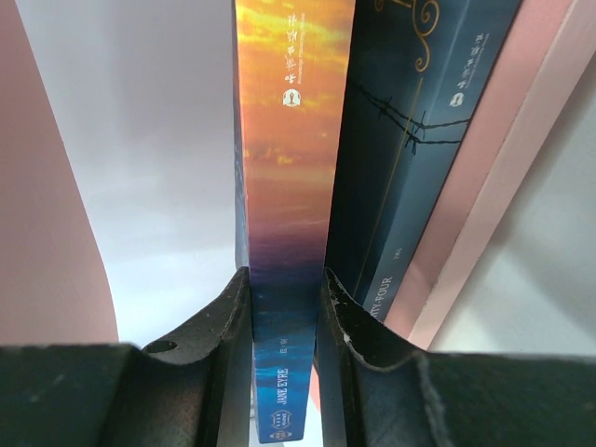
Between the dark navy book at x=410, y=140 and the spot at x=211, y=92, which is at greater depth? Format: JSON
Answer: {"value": "spot at x=211, y=92"}
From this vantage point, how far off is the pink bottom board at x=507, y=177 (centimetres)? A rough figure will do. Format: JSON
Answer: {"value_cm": 11}
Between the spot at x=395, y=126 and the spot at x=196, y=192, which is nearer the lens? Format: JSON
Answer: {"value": "spot at x=395, y=126"}
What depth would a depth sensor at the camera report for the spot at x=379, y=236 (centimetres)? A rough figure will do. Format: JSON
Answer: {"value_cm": 13}
